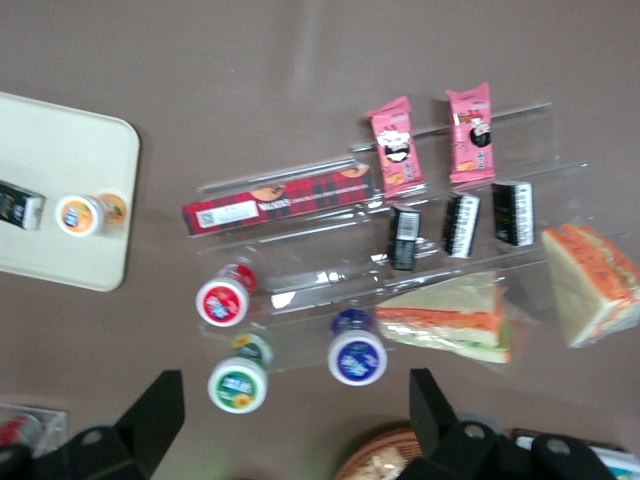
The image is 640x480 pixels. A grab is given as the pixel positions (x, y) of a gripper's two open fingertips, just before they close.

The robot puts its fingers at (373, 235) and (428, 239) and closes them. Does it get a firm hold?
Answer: Yes

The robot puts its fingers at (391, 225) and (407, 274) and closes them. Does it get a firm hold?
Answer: No

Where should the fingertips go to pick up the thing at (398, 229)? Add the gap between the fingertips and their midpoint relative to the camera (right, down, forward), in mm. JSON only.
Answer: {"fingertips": [[380, 234], [421, 236]], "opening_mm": 50, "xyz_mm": [95, -6, 476]}

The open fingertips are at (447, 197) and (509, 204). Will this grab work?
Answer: No

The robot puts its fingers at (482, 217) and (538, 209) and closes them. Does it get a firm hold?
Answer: Yes

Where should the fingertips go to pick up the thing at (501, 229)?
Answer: [[481, 228], [539, 194]]

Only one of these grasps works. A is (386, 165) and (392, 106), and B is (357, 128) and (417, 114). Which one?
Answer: B

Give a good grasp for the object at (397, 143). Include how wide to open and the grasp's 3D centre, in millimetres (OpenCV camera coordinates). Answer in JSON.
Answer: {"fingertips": [[362, 140], [422, 154]], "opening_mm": 85, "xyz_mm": [94, -129, 531]}

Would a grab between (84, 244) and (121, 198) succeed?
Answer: Yes

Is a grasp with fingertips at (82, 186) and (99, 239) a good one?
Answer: Yes

